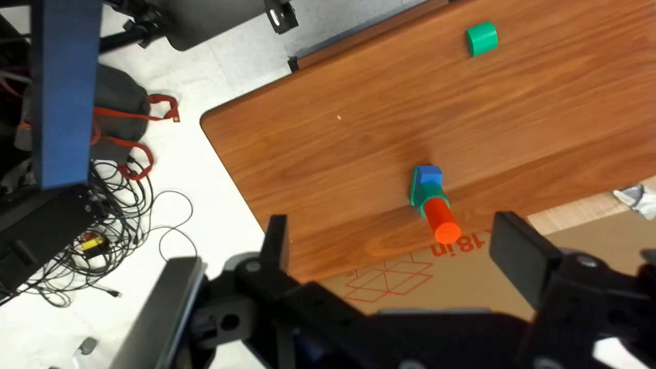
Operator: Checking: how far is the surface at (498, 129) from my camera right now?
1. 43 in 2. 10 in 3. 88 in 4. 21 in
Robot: 4
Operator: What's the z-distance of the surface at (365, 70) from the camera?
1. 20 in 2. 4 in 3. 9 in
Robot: 1
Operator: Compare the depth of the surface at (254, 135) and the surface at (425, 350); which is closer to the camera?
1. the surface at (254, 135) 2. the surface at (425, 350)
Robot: 2
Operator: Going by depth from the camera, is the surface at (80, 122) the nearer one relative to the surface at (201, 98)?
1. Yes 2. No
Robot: 1
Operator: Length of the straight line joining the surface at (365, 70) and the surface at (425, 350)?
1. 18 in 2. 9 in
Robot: 1
